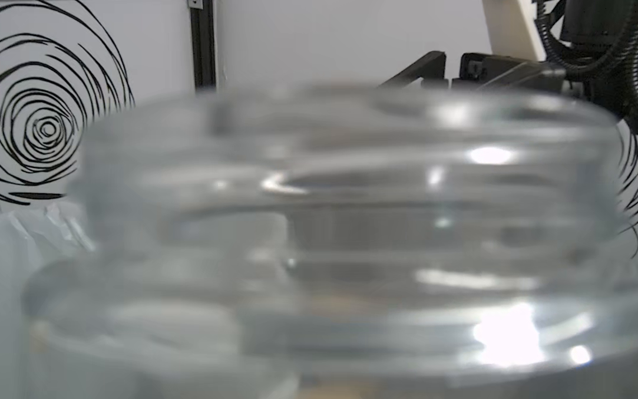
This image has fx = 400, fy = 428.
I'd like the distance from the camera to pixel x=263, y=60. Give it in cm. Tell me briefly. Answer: The z-distance from the camera to pixel x=263, y=60 is 75 cm.
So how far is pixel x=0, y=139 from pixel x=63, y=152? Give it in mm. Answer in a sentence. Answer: Pixel x=63, y=152 lies at a distance from pixel x=0, y=139 of about 81 mm.
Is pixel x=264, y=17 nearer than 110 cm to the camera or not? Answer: yes
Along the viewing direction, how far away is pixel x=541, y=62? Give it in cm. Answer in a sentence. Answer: From where the picture was taken, pixel x=541, y=62 is about 27 cm away.
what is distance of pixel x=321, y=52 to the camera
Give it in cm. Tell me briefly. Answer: Measured from the camera, pixel x=321, y=52 is 71 cm away.
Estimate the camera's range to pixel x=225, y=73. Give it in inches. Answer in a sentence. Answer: From where the picture was taken, pixel x=225, y=73 is about 31 in away.
